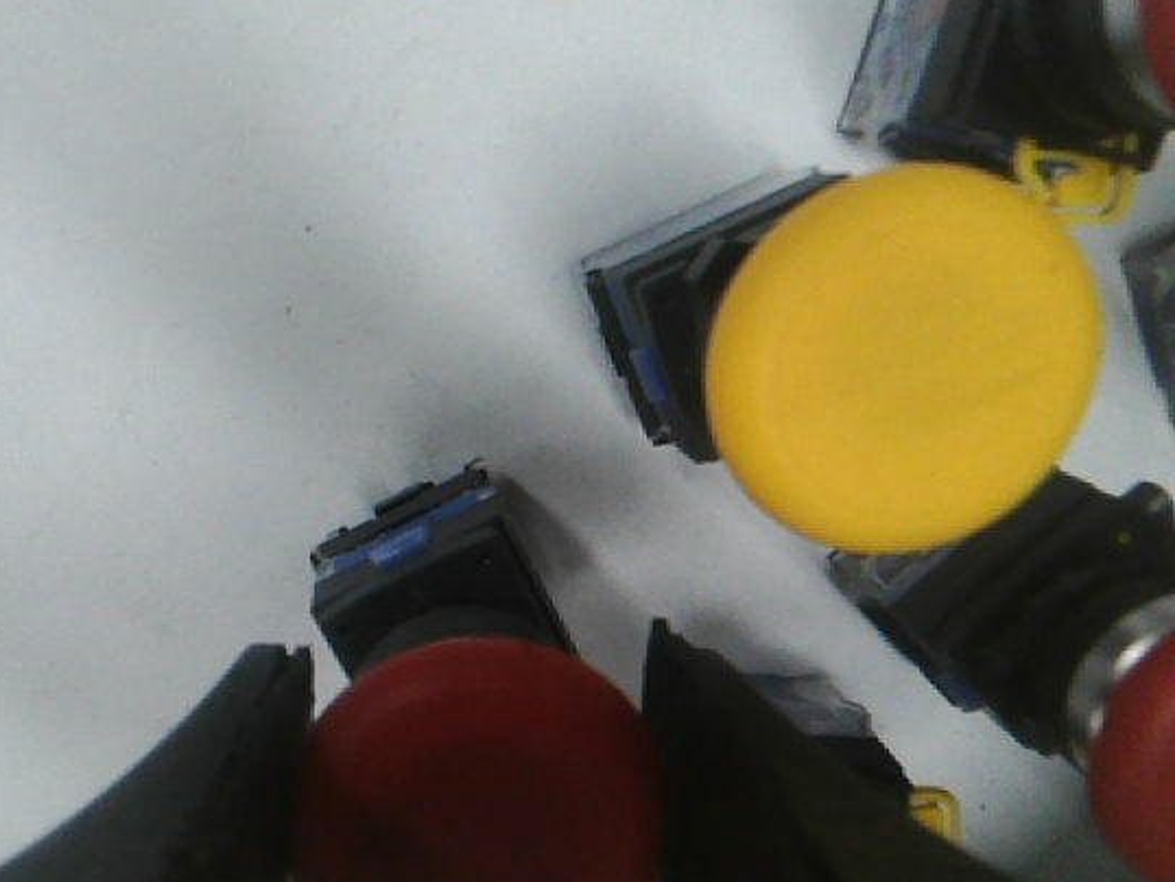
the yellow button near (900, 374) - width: 3.8cm
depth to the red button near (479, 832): 10.4cm
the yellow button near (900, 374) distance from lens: 10.3cm
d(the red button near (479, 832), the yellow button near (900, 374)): 6.0cm
